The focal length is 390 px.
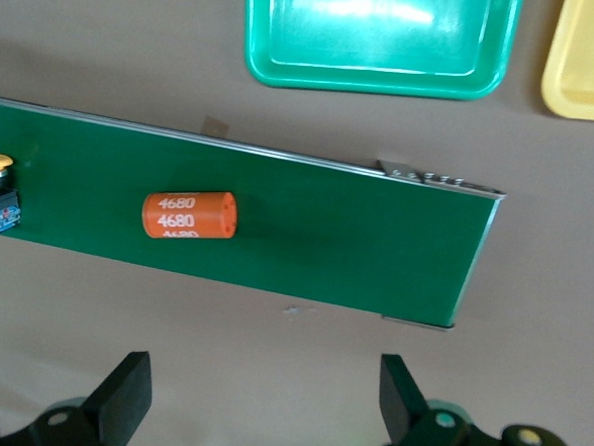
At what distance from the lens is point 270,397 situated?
0.582 meters

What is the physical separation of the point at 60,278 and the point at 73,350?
12.5cm

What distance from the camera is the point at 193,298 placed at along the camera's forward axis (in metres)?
0.529

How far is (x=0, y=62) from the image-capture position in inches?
17.22

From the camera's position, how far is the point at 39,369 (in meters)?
0.609

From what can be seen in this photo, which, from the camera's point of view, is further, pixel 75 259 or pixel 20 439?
pixel 75 259

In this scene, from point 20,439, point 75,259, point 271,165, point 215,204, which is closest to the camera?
point 20,439

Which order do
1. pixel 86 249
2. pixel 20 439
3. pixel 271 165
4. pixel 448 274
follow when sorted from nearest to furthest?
pixel 20 439
pixel 271 165
pixel 448 274
pixel 86 249

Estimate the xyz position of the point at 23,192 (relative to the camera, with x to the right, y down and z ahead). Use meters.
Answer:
(-0.294, -0.033, 0.415)

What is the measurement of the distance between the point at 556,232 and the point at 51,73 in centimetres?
60.2

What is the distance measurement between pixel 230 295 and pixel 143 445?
1.144 feet

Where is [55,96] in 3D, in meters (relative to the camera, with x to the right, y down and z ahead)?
(-0.280, -0.146, 0.446)

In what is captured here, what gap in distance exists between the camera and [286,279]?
16.59 inches

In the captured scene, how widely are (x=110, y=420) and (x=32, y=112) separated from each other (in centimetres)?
37.6

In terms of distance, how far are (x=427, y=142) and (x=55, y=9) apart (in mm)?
424

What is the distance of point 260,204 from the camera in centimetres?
39.5

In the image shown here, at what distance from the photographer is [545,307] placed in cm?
48.1

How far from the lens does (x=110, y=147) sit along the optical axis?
387 millimetres

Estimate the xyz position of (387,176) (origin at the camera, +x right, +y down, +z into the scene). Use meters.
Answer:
(0.087, -0.045, 0.375)

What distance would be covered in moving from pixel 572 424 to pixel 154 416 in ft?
2.025

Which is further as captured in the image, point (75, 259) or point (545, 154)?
point (75, 259)

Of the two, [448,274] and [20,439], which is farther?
[448,274]

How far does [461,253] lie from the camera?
15.57 inches
